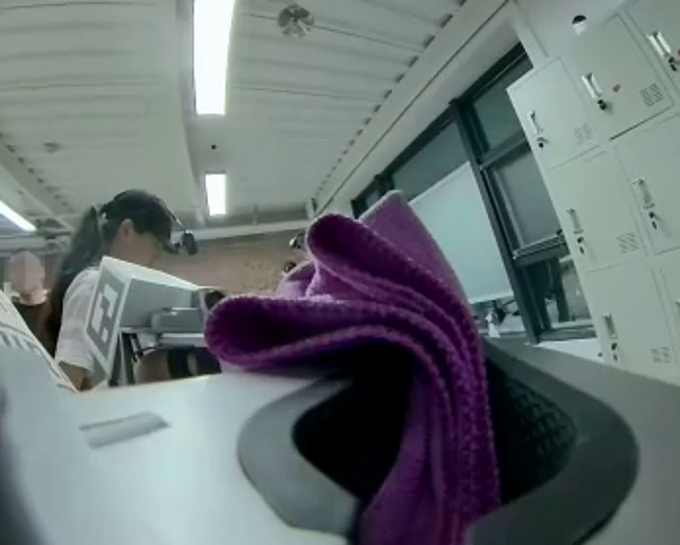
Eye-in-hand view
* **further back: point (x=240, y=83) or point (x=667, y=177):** Point (x=240, y=83).
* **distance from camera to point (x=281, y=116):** 2.7 m.
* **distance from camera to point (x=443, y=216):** 2.8 m.
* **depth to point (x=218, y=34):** 1.3 m.
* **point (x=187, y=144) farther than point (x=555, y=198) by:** 1.8 m.
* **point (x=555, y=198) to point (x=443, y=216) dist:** 1.9 m.
